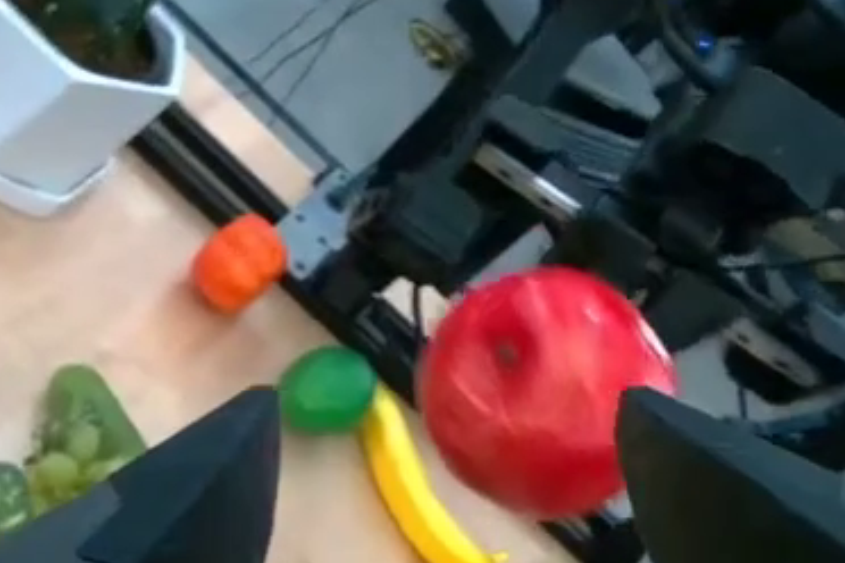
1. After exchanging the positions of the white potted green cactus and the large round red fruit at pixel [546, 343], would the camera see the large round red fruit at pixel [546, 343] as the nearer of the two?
no
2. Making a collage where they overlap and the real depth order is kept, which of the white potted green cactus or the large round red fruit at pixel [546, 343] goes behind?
the white potted green cactus
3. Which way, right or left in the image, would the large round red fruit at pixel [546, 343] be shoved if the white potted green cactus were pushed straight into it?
right
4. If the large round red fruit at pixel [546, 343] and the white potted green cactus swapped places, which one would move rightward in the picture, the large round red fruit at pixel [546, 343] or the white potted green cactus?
the white potted green cactus
